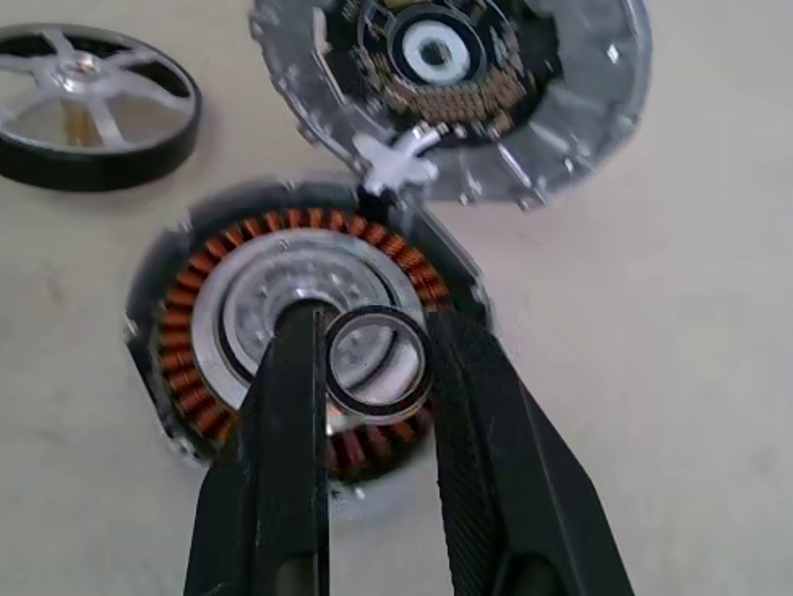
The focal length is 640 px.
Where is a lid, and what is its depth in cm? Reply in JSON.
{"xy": [451, 31], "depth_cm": 14.4}
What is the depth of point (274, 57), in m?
0.17
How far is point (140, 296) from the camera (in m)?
0.17
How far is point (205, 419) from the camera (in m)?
0.15
